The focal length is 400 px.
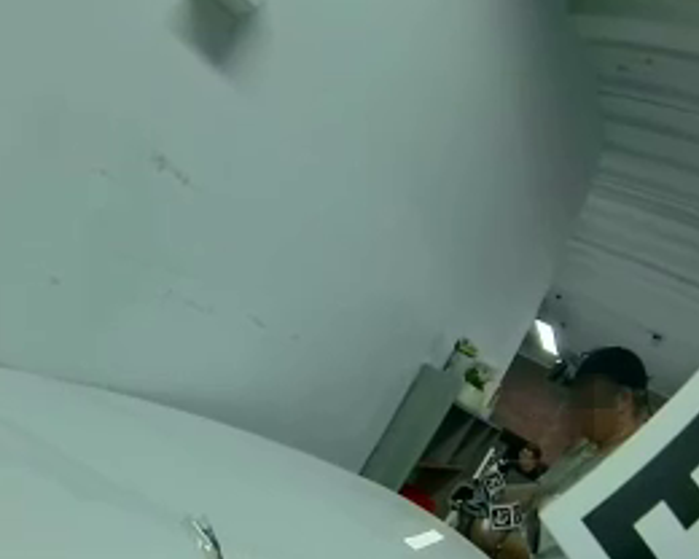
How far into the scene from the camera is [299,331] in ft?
2.476

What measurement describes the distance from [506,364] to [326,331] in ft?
4.479

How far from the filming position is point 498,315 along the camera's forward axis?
1.576 meters

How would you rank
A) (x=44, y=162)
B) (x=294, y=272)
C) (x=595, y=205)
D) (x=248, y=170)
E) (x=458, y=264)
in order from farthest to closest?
(x=595, y=205) → (x=458, y=264) → (x=294, y=272) → (x=248, y=170) → (x=44, y=162)

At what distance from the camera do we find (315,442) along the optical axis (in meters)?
0.915

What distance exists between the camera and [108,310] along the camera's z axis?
462 mm

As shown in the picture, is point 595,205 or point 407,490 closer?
point 407,490

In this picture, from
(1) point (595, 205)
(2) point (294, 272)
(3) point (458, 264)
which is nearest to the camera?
(2) point (294, 272)

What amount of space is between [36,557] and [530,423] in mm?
5255

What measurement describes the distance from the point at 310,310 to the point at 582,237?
9.037ft

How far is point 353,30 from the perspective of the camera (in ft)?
2.148

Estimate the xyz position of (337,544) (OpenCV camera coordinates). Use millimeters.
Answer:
(-1, 310, 419)

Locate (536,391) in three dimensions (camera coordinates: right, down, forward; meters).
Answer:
(2.257, 1.224, 4.717)

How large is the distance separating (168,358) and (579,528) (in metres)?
0.571

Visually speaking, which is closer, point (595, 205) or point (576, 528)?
point (576, 528)

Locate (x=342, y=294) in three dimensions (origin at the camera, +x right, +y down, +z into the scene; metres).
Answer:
(-0.012, 0.028, 0.818)

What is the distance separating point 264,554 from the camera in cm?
31.9

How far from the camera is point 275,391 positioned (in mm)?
753

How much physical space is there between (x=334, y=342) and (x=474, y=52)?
0.740 metres

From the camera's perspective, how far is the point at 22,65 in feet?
1.064

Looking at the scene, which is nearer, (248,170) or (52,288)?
(52,288)

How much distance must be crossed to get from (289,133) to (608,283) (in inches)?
138.61

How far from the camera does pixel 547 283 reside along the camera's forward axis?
6.518 feet
